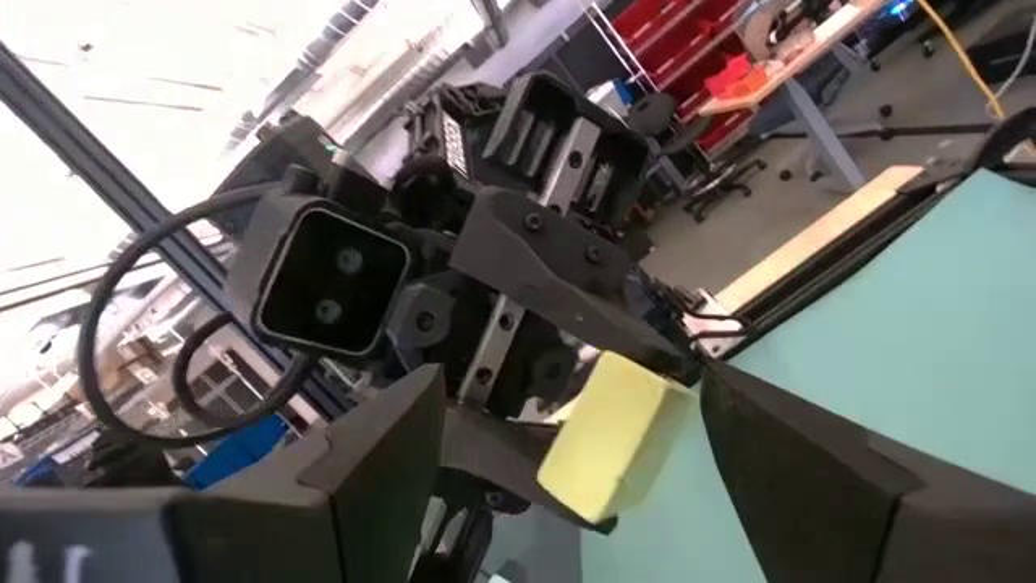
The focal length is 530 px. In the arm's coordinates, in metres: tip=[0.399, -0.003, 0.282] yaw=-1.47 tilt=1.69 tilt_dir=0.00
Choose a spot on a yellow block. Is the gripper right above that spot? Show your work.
Yellow block: pixel (614, 434)
Where the gripper would land: (612, 432)
Offset right in the picture ≈ 0.000 m
Offset up in the picture ≈ 0.000 m
Picture right, in the arm's axes = (cos(yaw), sin(yaw)) = (cos(-1.47), sin(-1.47)) = (0.101, -0.995)
Picture up, in the arm's axes = (-sin(yaw), cos(yaw)) = (0.995, 0.101)
Move = offset right · picture right + offset up · picture up = 0.000 · (0.101, -0.995) + 0.000 · (0.995, 0.101) = (0.000, 0.000) m
Goal = tip + move = (0.399, -0.003) + (0.000, 0.000) = (0.399, -0.003) m
Distance to move = √(0.000² + 0.000²) = 0.000 m
Lined up (within 0.02 m)? 0.000 < 0.02, so yes
